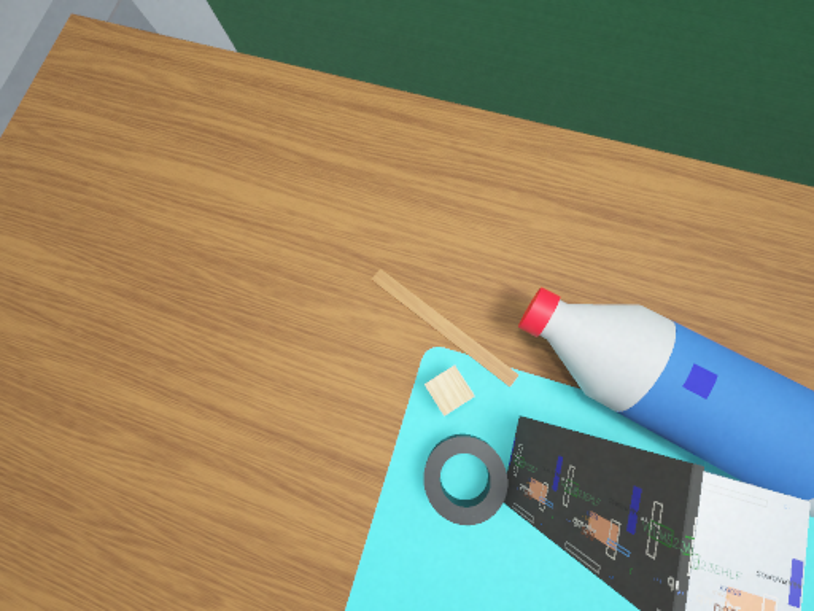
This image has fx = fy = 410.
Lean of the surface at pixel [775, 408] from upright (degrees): 82
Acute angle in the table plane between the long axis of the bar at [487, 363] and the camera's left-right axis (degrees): 39
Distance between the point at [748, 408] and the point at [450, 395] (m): 0.16
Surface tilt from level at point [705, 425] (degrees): 39
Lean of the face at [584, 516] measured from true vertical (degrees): 17
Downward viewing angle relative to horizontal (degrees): 77
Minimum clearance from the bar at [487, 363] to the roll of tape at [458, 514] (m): 0.04
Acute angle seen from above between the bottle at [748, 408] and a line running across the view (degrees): 30
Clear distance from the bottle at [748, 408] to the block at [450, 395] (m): 0.05
